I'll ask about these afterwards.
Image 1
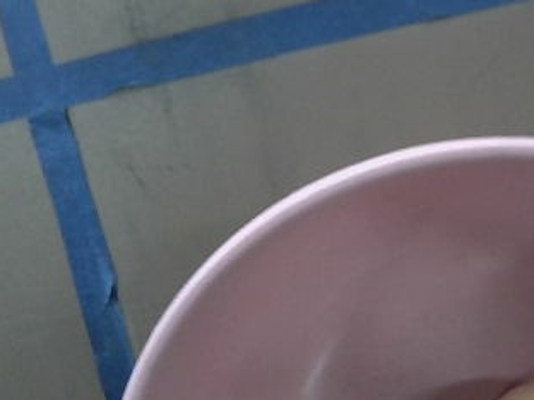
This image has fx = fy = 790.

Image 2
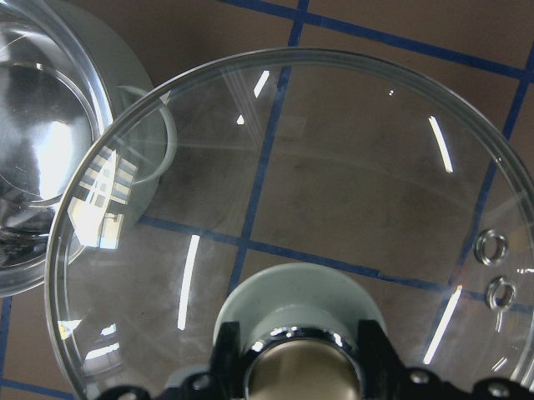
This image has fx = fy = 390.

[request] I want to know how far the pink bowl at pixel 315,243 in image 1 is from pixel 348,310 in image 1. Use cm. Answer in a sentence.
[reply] The direct distance between the pink bowl at pixel 315,243 in image 1 and pixel 348,310 in image 1 works out to 3.1 centimetres.
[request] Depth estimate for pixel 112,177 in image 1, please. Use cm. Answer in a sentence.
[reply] Pixel 112,177 in image 1 is at a depth of 19.2 centimetres.
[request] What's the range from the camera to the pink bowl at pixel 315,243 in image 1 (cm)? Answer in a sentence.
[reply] The pink bowl at pixel 315,243 in image 1 is at a depth of 14.9 centimetres.
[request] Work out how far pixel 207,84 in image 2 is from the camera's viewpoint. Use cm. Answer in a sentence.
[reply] The depth of pixel 207,84 in image 2 is 19.7 centimetres.
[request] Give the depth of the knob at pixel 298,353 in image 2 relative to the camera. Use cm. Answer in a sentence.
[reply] Relative to the camera, the knob at pixel 298,353 in image 2 sits at a depth of 12.4 centimetres.
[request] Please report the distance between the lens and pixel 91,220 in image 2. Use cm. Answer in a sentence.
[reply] The image puts pixel 91,220 in image 2 at a depth of 20.0 centimetres.
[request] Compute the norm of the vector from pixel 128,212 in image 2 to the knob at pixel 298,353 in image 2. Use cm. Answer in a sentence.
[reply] The direct distance between pixel 128,212 in image 2 and the knob at pixel 298,353 in image 2 works out to 13.4 centimetres.
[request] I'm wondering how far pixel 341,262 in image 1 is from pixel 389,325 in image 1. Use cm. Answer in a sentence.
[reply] The estimated distance from pixel 341,262 in image 1 to pixel 389,325 in image 1 is 2.2 centimetres.
